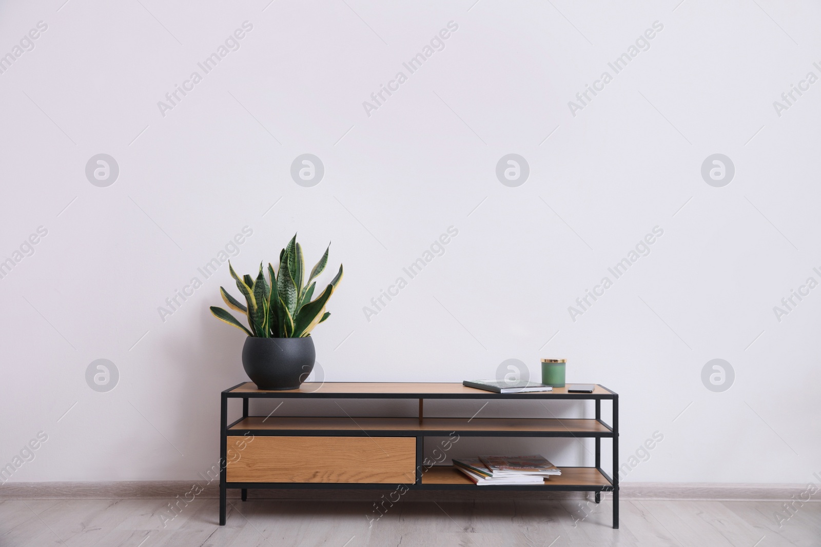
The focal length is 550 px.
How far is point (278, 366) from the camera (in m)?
1.910
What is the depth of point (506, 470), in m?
1.916
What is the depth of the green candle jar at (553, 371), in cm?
200.2
